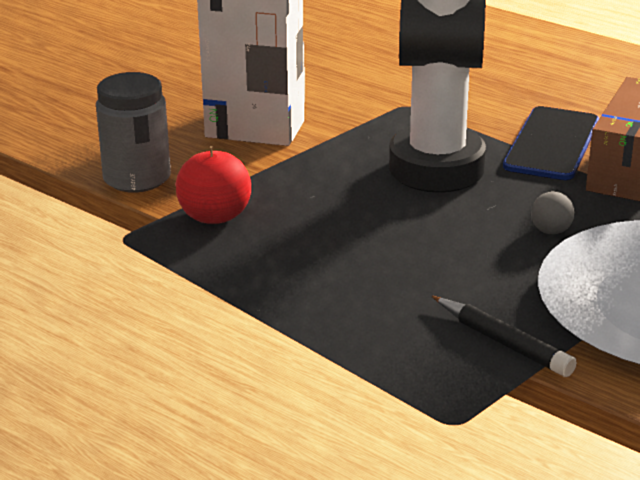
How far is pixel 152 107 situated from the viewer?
134.6 centimetres

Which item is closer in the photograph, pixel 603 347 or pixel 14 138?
pixel 603 347

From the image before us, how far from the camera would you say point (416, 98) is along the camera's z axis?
53.48 inches

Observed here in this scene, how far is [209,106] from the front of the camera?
4.823ft

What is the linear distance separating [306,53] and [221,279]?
529 mm

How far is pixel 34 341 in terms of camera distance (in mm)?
2397

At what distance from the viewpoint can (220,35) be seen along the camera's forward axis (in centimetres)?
142.4

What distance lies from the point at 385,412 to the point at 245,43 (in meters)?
0.949

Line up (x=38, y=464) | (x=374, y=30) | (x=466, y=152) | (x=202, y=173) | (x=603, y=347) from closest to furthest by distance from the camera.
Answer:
(x=603, y=347), (x=202, y=173), (x=466, y=152), (x=374, y=30), (x=38, y=464)

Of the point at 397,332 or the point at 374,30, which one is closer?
the point at 397,332

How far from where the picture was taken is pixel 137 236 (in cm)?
130.8

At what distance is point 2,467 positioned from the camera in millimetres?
2105

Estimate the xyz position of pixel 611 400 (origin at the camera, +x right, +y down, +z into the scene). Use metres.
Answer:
(0.232, 0.128, 1.082)

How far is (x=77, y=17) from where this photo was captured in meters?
1.801

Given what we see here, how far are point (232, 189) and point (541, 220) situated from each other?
294 millimetres

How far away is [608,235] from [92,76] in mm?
681

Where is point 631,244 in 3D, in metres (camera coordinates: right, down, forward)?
(0.290, 0.004, 1.267)
